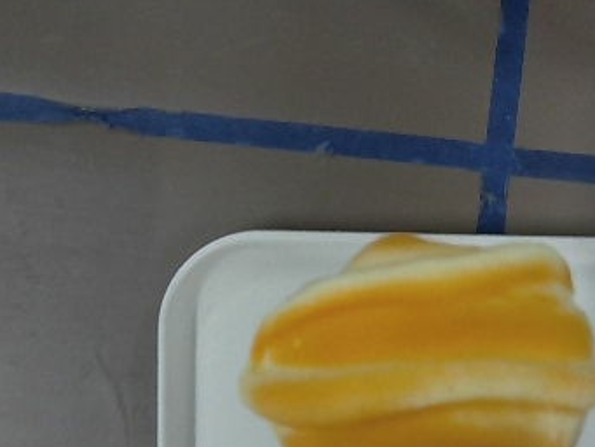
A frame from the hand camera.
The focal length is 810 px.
Subtracting the depth of the spot at x=487, y=360 from that of the spot at x=47, y=316 gives 17.5 cm.
Of the pair the spot at x=314, y=220 and the spot at x=465, y=336, the one farther out is the spot at x=314, y=220.
The camera's distance to the spot at x=367, y=142 is greater than its distance to the spot at x=328, y=407 by 16.3 cm.
The spot at x=314, y=220 and the spot at x=465, y=336 are 16.8 cm apart.
Along the camera's viewing axis, the spot at x=468, y=288 is 12.9 cm out.
